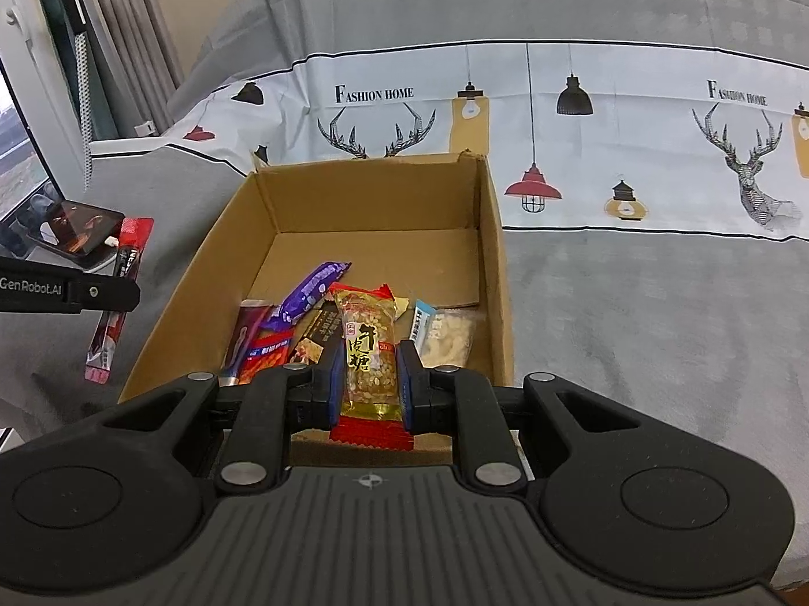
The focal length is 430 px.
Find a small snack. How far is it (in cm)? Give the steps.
Location: (303, 298)
Endpoints: (271, 330), (339, 262)
Span in pixels = √((339 − 271)² + (330 − 262)²) = 96 px
True span ≈ 10.5 cm
Distance from the camera = focal length × true span ÷ span in pixels = 430 × 10.5 ÷ 96 = 47.0 cm
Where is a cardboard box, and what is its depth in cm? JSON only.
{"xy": [415, 223], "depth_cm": 53.0}
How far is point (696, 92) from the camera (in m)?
0.493
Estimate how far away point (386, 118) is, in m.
0.663
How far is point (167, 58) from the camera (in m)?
0.984
